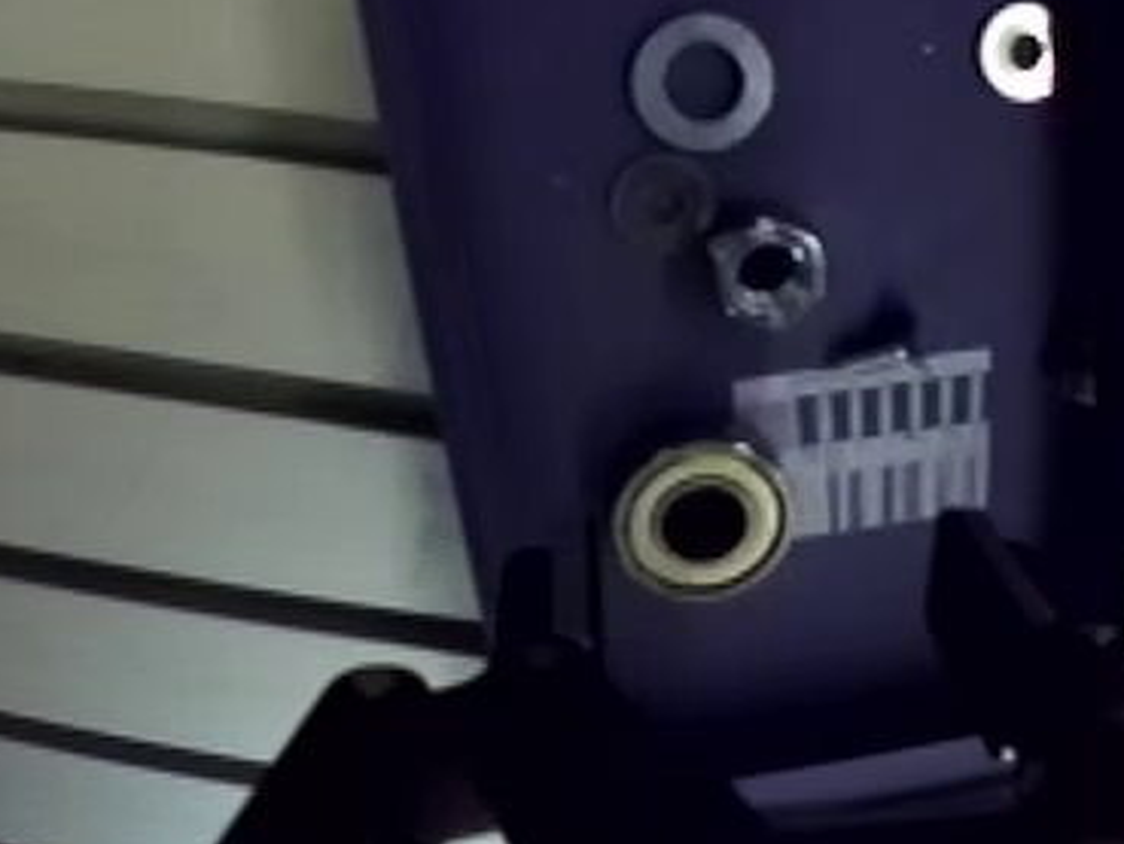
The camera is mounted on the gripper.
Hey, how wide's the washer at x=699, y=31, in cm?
2.3 cm.
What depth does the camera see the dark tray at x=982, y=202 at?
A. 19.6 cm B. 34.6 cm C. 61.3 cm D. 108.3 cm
A.
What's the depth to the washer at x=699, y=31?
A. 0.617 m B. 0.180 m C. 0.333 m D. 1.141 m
B.
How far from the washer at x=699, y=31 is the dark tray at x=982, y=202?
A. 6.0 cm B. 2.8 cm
A.
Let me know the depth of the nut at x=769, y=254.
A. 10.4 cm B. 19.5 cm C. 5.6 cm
B.
